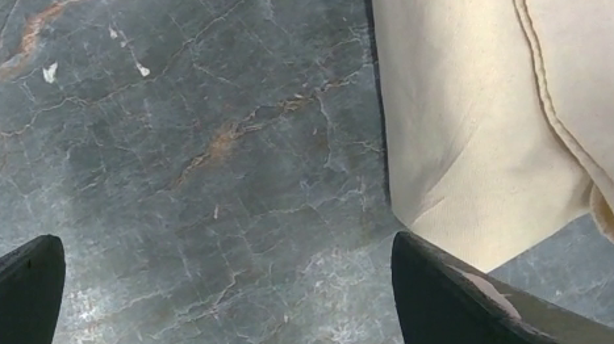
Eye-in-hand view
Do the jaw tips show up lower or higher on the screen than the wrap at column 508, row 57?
lower
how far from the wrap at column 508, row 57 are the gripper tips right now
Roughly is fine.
18 cm
